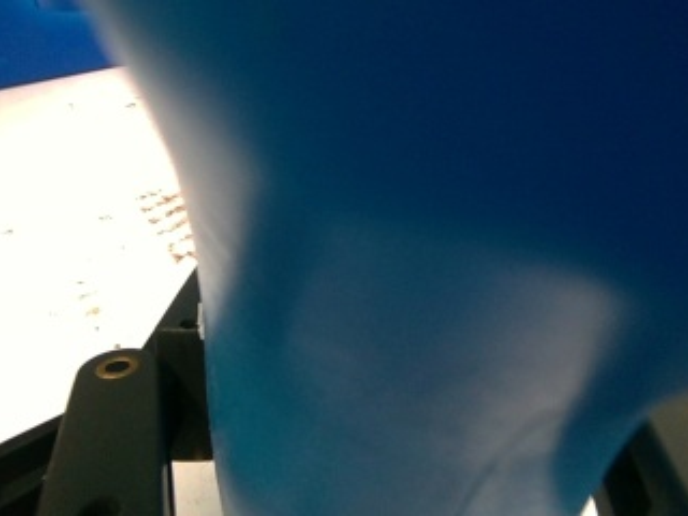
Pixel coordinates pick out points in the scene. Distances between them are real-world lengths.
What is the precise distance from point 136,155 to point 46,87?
13.7 centimetres

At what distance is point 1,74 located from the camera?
12.77 inches

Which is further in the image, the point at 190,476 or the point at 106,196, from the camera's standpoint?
the point at 106,196

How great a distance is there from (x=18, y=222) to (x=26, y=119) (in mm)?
120

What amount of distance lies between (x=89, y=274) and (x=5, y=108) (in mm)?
200

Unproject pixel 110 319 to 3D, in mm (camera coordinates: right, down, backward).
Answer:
(-94, 25, -181)

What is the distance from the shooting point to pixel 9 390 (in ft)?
0.509

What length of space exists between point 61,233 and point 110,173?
0.055 m

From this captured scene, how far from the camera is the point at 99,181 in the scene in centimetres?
25.1

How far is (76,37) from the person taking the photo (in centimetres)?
34.3

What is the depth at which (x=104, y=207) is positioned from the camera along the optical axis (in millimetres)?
234

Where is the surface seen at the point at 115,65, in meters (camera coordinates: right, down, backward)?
(-0.189, -0.159, -0.372)

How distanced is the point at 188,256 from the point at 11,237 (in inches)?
3.45

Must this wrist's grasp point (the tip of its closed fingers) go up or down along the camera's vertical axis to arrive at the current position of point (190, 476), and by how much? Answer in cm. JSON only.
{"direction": "down", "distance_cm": 6.0}

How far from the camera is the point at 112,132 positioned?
29.3 cm

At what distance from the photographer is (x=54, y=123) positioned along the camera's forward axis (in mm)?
298

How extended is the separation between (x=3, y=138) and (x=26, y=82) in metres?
0.087

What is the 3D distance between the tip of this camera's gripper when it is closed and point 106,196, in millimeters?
186

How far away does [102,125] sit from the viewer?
0.978 feet

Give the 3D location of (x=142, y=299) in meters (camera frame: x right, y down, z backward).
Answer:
(-0.084, 0.018, -0.190)

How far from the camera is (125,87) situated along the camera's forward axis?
0.346 m
